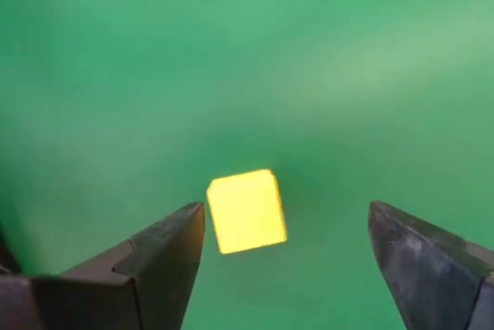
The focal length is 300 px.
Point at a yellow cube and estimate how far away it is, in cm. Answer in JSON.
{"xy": [246, 210], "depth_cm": 14.0}
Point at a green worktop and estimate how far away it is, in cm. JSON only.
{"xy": [410, 77], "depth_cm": 16.6}
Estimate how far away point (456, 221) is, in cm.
18.3
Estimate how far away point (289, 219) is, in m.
0.175
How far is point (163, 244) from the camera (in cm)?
7.1
